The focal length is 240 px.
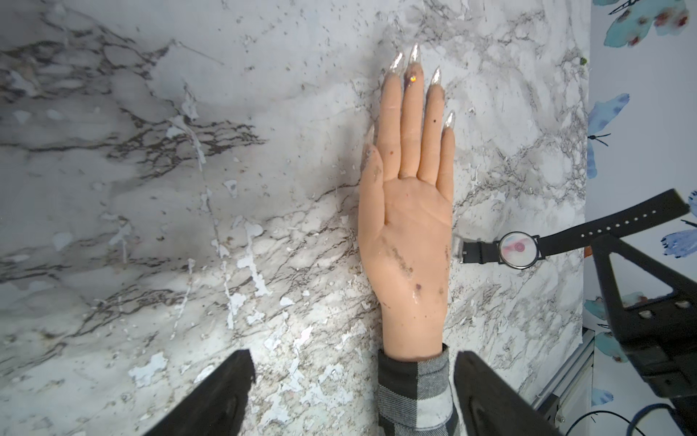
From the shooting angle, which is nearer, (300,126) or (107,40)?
(107,40)

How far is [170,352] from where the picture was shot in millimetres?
128

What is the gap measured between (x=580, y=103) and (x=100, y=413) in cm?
63.2

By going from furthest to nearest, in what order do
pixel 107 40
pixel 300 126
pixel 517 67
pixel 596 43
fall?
pixel 596 43 → pixel 517 67 → pixel 300 126 → pixel 107 40

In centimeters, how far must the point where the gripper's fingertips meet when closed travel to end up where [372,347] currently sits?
11.7

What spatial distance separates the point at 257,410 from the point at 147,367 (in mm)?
69

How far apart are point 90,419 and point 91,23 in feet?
0.54

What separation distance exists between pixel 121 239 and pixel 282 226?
0.249 feet

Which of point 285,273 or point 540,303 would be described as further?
point 540,303

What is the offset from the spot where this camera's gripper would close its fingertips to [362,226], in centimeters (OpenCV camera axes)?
(0.7, -4.7, 6.1)

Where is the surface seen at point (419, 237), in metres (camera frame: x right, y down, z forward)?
(0.047, 0.010, 0.166)

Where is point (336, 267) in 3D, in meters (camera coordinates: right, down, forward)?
(-0.010, 0.031, 0.178)

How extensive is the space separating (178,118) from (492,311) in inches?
13.78

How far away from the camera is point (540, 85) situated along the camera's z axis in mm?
324

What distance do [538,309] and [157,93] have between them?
0.49 m

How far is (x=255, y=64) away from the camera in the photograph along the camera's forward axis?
139mm

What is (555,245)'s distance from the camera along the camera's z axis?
21.5 centimetres

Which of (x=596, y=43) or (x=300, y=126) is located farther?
(x=596, y=43)

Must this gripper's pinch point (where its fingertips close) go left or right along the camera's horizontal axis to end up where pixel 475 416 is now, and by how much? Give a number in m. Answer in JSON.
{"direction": "right", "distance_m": 0.040}

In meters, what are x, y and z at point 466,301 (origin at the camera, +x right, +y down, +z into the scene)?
(0.126, 0.081, 0.268)

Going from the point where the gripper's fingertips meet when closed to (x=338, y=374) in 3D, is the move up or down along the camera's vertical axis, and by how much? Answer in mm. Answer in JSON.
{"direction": "down", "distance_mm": 58}

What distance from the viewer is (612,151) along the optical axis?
17.44 inches

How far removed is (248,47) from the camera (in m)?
0.14

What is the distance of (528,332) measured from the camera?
358 mm

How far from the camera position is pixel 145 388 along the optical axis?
12.4cm

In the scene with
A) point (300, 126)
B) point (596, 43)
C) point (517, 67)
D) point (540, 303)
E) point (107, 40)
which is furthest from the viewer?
point (596, 43)

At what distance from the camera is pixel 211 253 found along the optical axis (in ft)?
0.44
